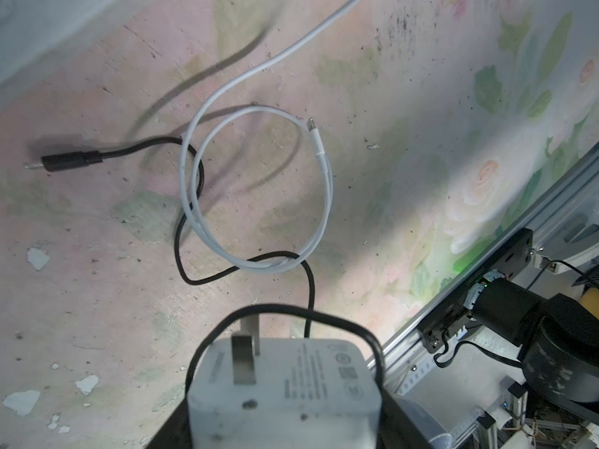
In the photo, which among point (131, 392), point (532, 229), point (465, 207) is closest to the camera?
point (131, 392)

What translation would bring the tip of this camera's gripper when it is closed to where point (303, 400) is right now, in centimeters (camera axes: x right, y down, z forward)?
(0.6, -0.9, -2.2)

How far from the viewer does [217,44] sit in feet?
0.437

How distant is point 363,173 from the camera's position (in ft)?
0.672

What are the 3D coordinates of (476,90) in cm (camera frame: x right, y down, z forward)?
(14.7, -10.5, 22.7)

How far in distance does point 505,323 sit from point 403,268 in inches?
6.10

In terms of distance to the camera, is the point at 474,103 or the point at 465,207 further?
the point at 465,207

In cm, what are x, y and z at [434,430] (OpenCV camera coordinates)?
(15.6, 22.2, 28.5)

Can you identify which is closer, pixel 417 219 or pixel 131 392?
pixel 131 392

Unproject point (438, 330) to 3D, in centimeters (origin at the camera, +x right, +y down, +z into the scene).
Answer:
(18.5, 13.4, 34.1)

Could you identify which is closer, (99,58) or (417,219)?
(99,58)

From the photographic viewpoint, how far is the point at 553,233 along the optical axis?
1.278 ft

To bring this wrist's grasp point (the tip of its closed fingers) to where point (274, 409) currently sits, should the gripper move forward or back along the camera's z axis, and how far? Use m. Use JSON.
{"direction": "back", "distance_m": 0.025}

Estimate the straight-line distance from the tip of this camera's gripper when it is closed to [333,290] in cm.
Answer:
15.0

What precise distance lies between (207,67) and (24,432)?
25.2cm

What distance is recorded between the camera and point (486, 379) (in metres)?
0.533

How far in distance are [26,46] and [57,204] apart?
2.74 inches

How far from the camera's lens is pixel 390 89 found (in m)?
0.189

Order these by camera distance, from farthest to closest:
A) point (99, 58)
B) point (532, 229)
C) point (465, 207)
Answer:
point (532, 229) > point (465, 207) > point (99, 58)

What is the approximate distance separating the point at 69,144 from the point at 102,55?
42mm

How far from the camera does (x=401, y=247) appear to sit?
10.18 inches

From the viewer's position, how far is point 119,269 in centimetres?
14.7

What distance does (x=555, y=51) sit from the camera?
25.3 cm

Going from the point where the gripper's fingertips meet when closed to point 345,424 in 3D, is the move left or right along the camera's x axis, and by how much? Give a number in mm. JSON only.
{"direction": "right", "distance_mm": 18}

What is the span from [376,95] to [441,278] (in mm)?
227

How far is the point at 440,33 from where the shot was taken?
192 mm
